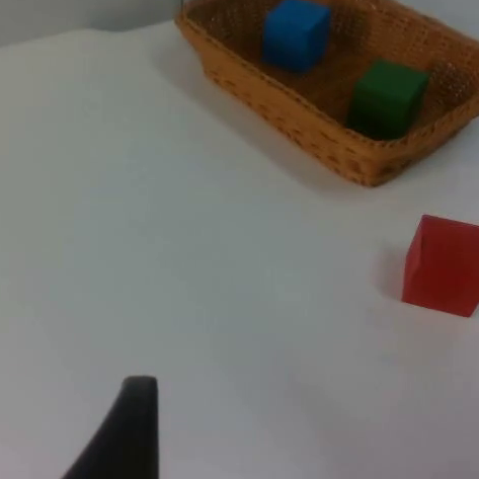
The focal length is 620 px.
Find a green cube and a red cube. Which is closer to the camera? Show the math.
Green cube: pixel (388, 96), depth ≈ 53.8 cm
Red cube: pixel (442, 266), depth ≈ 43.9 cm
Comparison: 43.9 < 53.8
Answer: red cube
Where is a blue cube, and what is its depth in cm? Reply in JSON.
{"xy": [298, 25], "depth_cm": 61.4}
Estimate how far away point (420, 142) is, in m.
0.495
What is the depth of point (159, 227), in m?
0.533
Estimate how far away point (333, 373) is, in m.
0.437
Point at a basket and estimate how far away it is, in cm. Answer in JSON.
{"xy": [372, 27], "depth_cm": 64.6}
